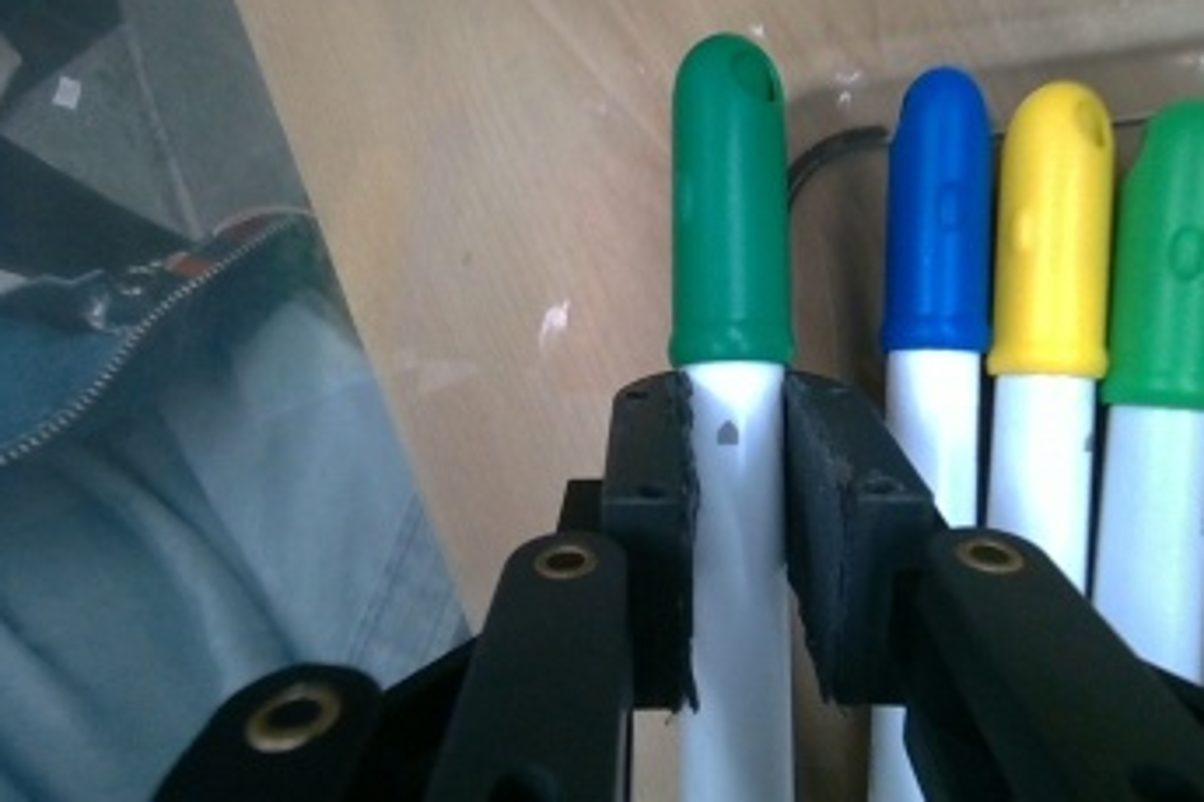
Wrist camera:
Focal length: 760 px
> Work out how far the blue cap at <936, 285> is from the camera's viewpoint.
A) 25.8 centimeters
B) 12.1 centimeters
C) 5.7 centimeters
B)
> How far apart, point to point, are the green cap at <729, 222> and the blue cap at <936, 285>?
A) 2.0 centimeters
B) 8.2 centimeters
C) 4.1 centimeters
C)
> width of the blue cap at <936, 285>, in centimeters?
1.5 centimeters
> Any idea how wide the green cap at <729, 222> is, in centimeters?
1.6 centimeters
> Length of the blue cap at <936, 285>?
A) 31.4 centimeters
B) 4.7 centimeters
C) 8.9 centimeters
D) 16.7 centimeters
B)
